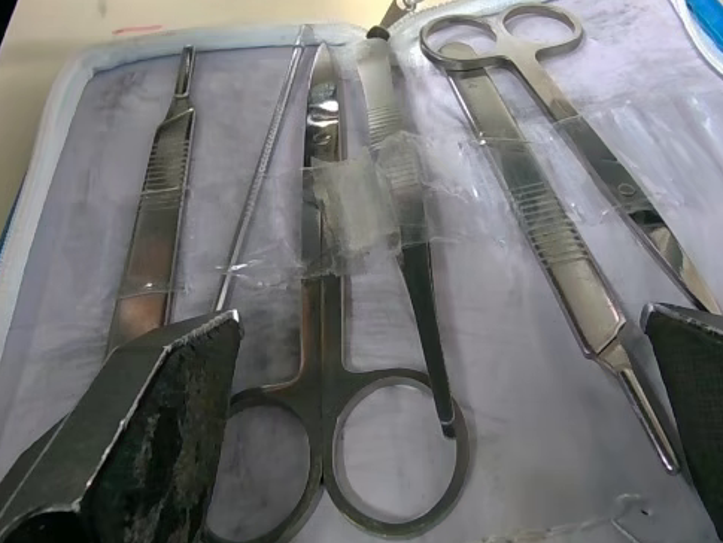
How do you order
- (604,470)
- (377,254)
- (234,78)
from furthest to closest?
1. (234,78)
2. (377,254)
3. (604,470)

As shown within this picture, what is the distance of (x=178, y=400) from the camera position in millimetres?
75

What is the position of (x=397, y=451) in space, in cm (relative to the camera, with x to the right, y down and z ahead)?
(0.6, 2.8, 9.1)

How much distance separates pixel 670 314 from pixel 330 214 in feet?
0.211

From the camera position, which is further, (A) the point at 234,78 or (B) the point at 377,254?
(A) the point at 234,78

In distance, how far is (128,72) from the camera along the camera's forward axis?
0.155 m

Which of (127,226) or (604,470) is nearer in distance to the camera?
(604,470)

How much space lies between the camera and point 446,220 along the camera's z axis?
11.3 cm

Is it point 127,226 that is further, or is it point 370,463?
point 127,226

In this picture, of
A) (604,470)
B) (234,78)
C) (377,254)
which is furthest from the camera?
(234,78)

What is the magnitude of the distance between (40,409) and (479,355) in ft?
0.240

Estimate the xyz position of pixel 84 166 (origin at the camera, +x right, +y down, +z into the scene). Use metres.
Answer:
(-0.061, -0.023, 0.132)

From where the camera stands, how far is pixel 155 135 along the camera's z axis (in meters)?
0.139

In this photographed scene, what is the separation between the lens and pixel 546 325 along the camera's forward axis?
10.0 cm

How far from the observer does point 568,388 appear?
0.093 meters

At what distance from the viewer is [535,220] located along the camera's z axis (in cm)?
11.2

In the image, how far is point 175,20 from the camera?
0.175 metres

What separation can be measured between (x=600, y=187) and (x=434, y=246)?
3.7 centimetres

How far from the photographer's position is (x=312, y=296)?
0.108 m

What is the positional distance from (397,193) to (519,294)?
0.031 metres

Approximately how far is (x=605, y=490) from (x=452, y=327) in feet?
0.117

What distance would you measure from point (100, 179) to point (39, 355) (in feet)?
0.145

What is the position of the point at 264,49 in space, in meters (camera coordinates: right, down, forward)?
(-0.025, -0.058, 0.157)
